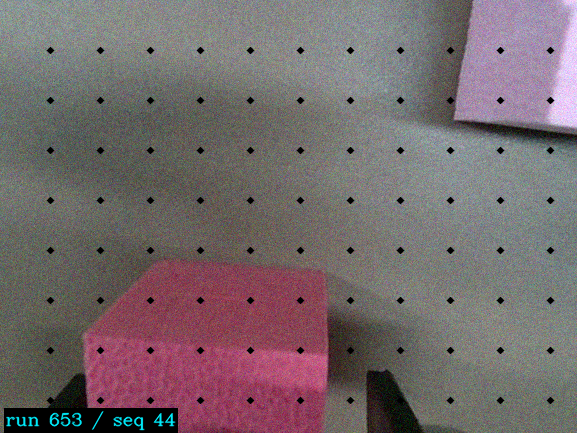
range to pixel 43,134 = 16.4 cm
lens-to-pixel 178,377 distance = 11.2 cm
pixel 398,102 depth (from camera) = 15.7 cm
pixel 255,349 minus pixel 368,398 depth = -3.8 cm
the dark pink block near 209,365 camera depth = 11.1 cm
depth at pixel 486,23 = 13.7 cm
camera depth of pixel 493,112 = 12.7 cm
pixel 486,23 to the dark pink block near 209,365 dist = 11.8 cm
